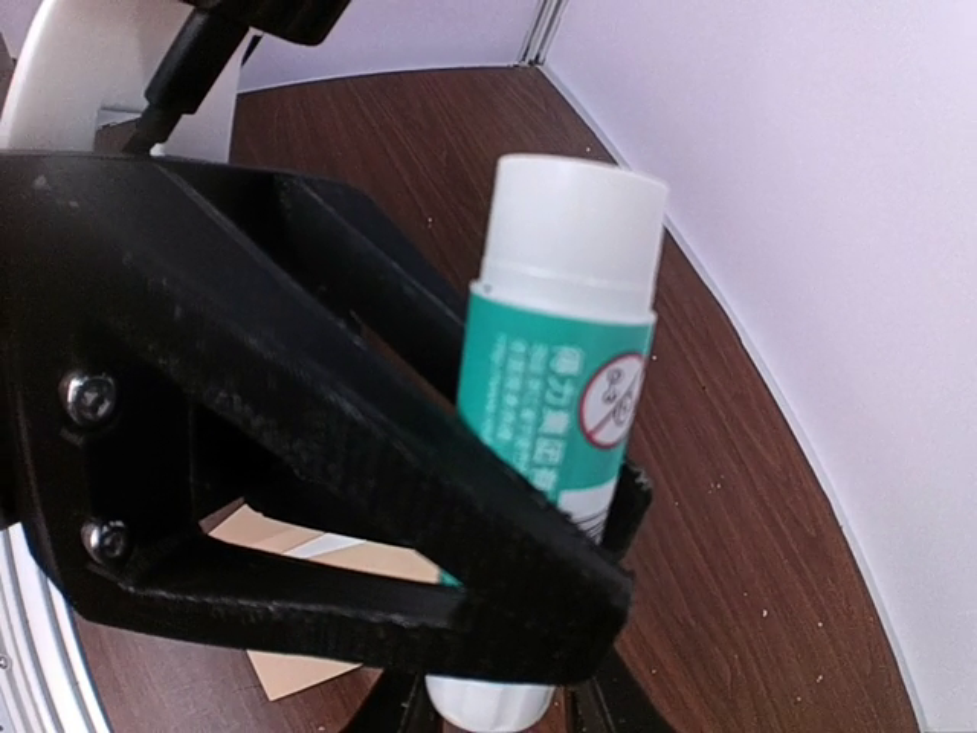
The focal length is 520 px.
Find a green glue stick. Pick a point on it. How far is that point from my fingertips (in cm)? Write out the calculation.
Where the fingertips would meet: pixel (504, 640), depth: about 9.2 cm
Green glue stick: pixel (561, 316), depth: about 4.8 cm
Ahead = object depth - fingertip depth = 4.8 - 9.2 = -4.4 cm
Right of the fingertips: about 0.4 cm
Down from the fingertips: about -5.9 cm
Total distance = sqrt(ahead^2 + right^2 + down^2) = sqrt((-4.4)^2 + 0.4^2 + (-5.9)^2) = 7.4 cm
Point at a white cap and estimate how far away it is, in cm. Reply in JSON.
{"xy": [574, 225], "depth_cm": 4.7}
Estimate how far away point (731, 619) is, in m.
0.400
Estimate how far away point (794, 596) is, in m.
0.426
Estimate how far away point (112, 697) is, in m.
0.244
